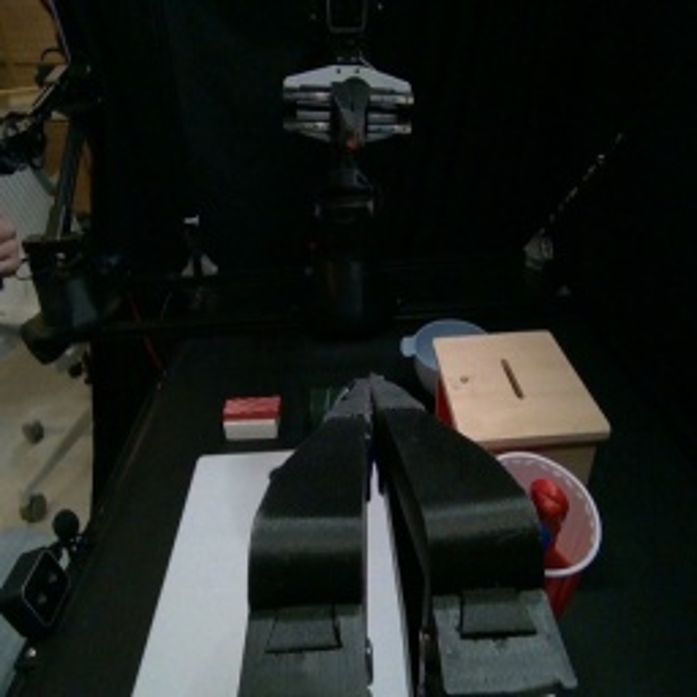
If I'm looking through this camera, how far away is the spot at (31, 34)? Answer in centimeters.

132.5 cm

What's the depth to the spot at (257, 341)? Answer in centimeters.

79.0 cm

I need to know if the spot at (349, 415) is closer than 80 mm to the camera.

No

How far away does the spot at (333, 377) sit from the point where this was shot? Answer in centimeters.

70.3 cm

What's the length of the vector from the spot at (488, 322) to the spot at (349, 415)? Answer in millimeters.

731 mm

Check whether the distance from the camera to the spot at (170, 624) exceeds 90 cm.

No

